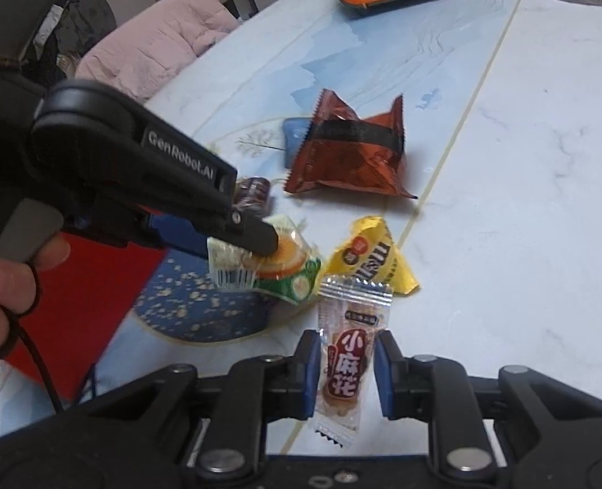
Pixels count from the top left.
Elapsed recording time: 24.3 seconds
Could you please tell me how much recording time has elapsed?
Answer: The elapsed recording time is 24.3 seconds.
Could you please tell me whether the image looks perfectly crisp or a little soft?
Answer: The image looks a little soft, with some graininess.
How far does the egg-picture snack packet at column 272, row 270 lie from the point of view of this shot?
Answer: about 21.9 cm
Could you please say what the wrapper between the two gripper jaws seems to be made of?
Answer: It seems to be made of clear plastic film.
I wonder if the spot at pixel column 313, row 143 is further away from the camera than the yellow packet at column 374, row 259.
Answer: yes
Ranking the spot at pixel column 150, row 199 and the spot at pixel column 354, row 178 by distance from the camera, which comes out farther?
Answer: the spot at pixel column 354, row 178
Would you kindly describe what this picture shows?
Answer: Black gripper jaws are positioned around a small clear snack packet on a pale marbled surface, with several other colourful packets nearby and part of another black device and a hand at the left.
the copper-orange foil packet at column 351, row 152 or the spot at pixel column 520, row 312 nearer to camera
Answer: the spot at pixel column 520, row 312
